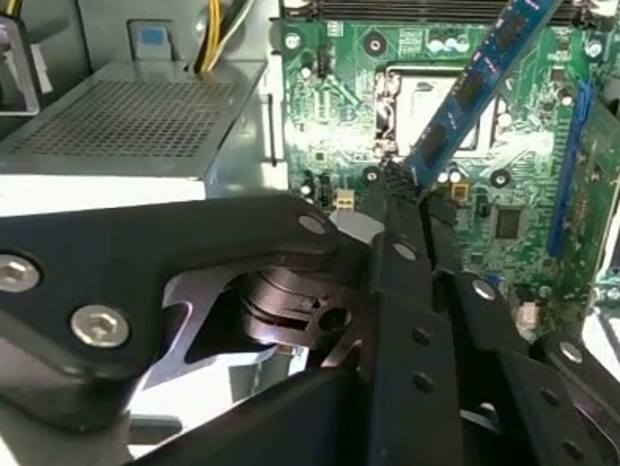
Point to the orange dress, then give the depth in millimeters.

I can't see the orange dress here.

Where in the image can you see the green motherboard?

(520, 194)

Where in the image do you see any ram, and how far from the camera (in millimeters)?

(504, 38), 158 millimeters

